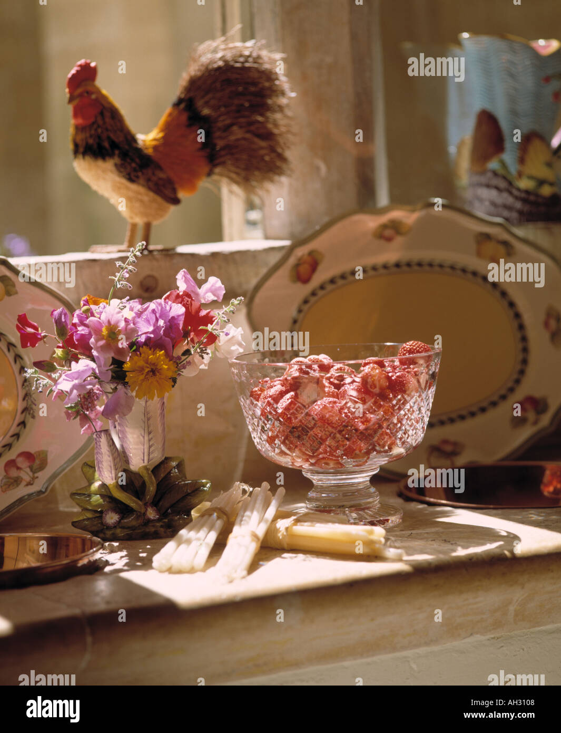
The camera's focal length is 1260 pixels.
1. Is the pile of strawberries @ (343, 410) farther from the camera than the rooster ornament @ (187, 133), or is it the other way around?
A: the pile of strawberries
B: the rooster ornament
B
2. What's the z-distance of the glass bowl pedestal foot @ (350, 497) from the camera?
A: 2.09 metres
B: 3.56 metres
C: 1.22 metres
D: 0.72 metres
C
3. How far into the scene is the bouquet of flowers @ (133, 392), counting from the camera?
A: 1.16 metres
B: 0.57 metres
A
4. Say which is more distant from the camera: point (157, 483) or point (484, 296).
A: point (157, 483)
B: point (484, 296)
B
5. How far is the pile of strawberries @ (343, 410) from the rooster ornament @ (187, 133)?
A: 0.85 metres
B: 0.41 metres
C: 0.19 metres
B
